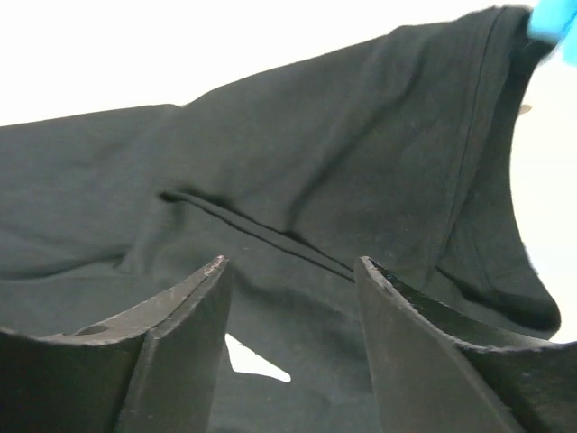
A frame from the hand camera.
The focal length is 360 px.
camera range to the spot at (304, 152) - 19.9 centimetres
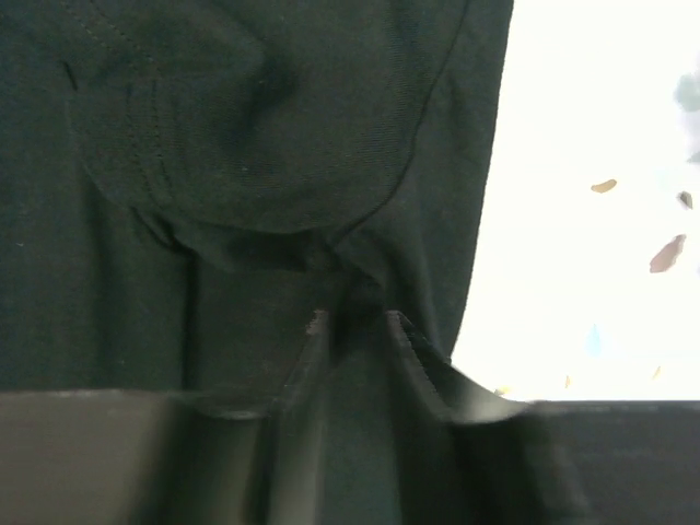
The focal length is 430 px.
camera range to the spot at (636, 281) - 20.5 centimetres
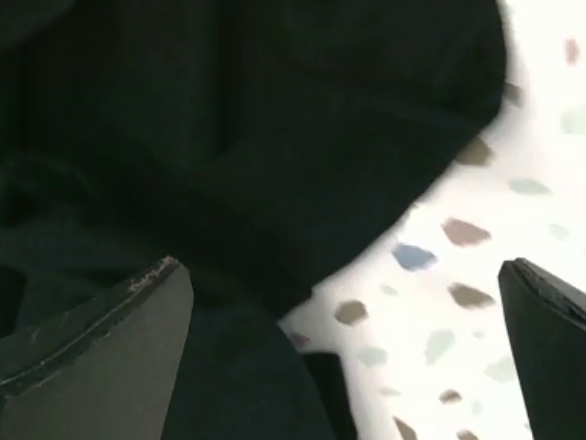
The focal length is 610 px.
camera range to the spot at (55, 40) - 27.8 centimetres
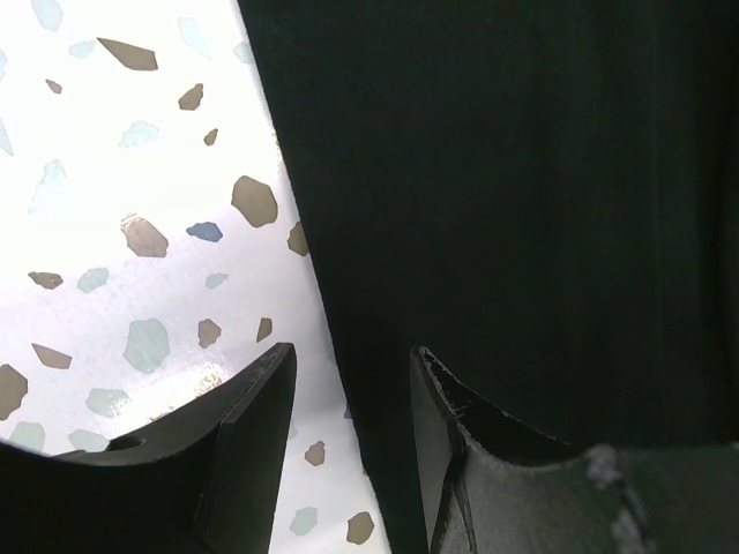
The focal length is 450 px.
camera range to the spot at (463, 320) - 18.2 centimetres
